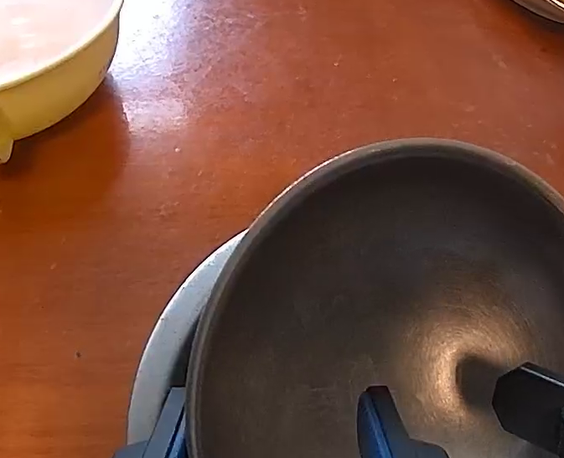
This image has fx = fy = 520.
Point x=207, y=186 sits 20.7 centimetres from the camera.
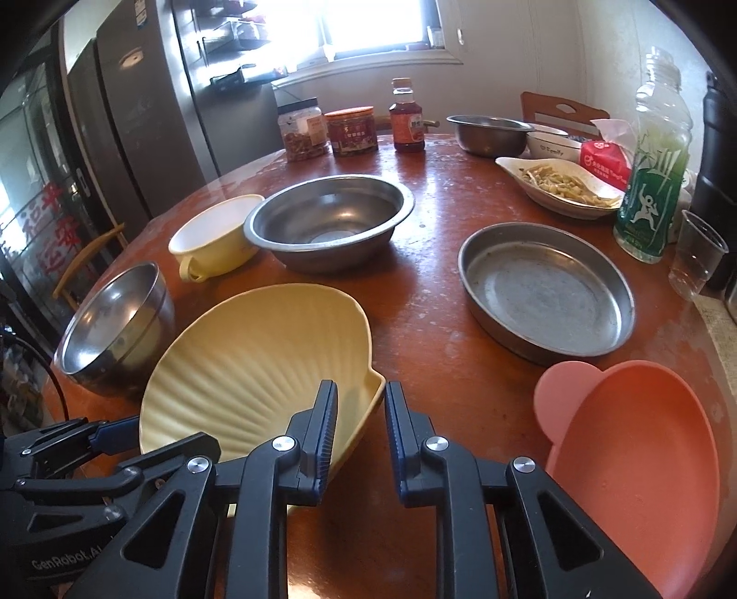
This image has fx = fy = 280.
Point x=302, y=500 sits 6.4 centimetres from the camera.
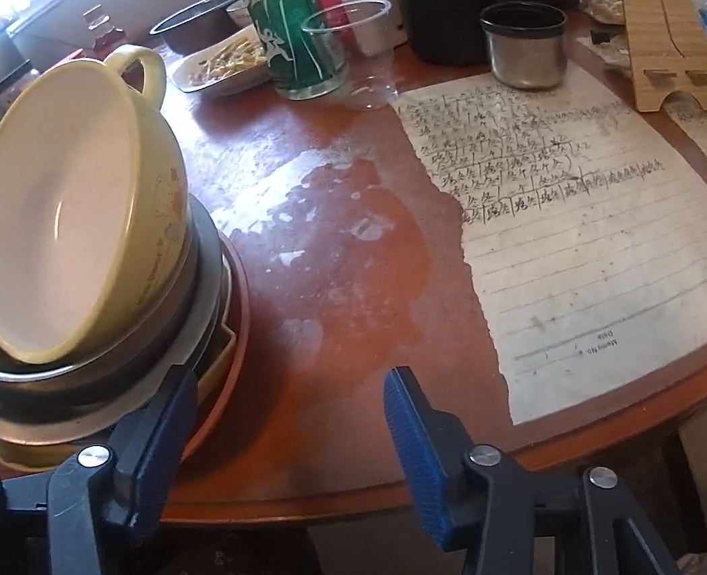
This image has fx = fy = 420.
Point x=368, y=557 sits 64.0 centimetres from the camera.
